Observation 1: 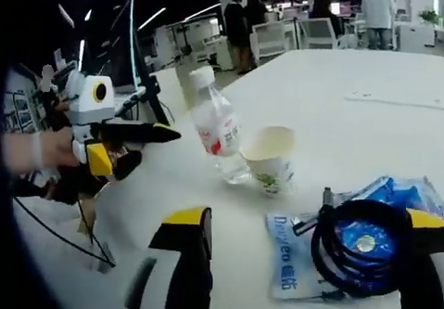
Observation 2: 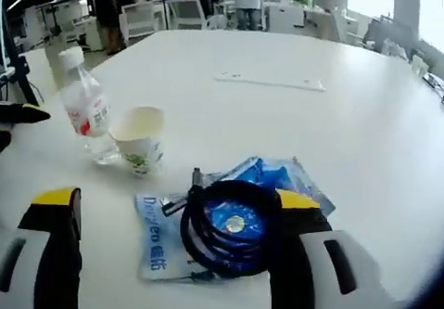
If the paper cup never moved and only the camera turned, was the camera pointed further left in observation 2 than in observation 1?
no
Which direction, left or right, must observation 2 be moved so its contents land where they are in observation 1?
right
